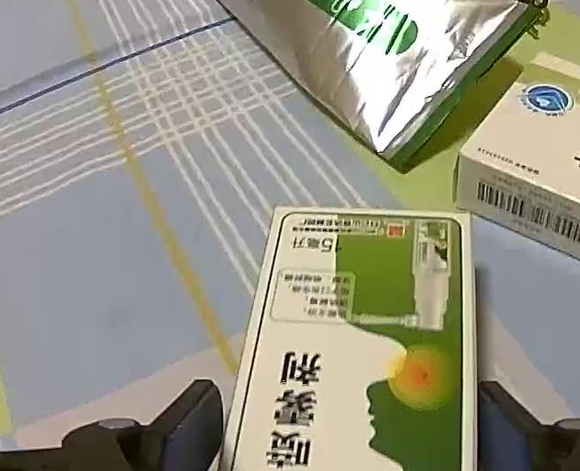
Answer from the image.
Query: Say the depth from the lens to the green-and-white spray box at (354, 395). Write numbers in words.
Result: five inches
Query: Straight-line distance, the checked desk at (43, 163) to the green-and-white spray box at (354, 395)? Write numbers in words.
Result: seven inches
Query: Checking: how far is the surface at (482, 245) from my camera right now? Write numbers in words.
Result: eight inches
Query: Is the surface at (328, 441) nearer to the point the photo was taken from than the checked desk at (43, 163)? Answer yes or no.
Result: yes
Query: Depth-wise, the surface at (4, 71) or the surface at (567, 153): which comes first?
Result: the surface at (567, 153)
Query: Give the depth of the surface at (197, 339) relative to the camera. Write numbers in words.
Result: eight inches
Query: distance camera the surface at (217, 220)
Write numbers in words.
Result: nine inches
